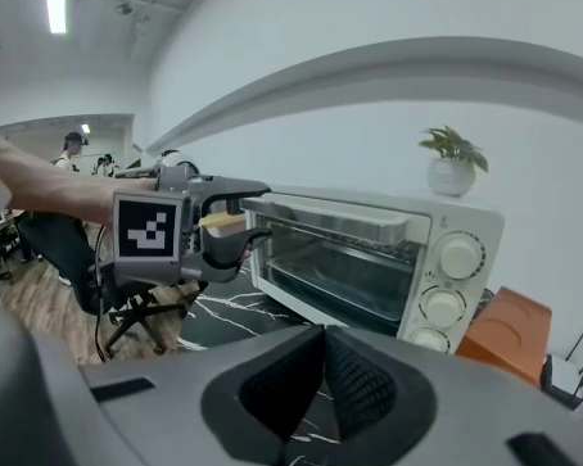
Operator: Camera distance of the spot at pixel (175, 233)?
Robot: 15.1 centimeters
Operator: Depth reading at the spot at pixel (342, 231)?
Robot: 19.2 centimeters
Operator: how far away is the spot at pixel (457, 155) from the spot at pixel (366, 336)
Robot: 20.9 centimeters
Operator: Please report the distance between the lens and the spot at pixel (315, 221).
Robot: 21.6 centimeters
Operator: Looking at this photo, what's the depth of the spot at pixel (457, 155)?
Robot: 15.3 centimeters
Operator: Let me check the distance from the spot at pixel (342, 231) to the spot at pixel (340, 200).
Robot: 6.3 centimeters
